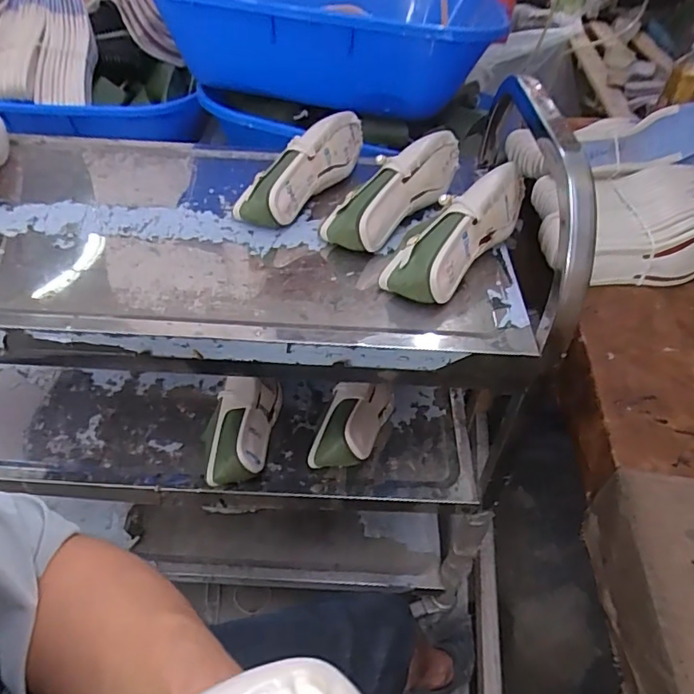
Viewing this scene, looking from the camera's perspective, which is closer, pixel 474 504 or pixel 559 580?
pixel 474 504

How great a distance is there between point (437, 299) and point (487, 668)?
2.080 ft

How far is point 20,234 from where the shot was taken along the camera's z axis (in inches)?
25.69

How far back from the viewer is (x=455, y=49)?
0.781m

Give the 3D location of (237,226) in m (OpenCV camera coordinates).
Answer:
(-0.140, -0.153, 0.674)

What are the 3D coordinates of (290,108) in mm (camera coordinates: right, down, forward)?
(-99, -419, 926)

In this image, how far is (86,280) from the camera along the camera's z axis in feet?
1.937

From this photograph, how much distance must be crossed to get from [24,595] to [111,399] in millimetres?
601

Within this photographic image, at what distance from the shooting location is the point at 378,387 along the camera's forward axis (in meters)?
0.781

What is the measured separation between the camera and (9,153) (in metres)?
0.836

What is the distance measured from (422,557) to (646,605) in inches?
22.28

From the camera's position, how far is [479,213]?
559 mm

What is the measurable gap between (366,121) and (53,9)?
27.91 inches

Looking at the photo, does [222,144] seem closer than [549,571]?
Yes

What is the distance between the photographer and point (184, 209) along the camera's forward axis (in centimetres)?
71.8

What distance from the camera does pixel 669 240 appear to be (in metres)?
0.613

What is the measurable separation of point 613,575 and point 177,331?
0.446 meters

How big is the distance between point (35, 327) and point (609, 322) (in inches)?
24.03

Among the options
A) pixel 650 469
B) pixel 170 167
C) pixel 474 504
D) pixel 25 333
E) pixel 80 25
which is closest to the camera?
pixel 650 469

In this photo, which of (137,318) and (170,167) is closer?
(137,318)

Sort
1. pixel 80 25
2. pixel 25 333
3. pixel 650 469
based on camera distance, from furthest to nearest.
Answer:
pixel 80 25, pixel 25 333, pixel 650 469

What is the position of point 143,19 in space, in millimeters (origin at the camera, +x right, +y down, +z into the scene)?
(-434, -697, 1125)

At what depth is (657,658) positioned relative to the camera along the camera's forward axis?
361 mm
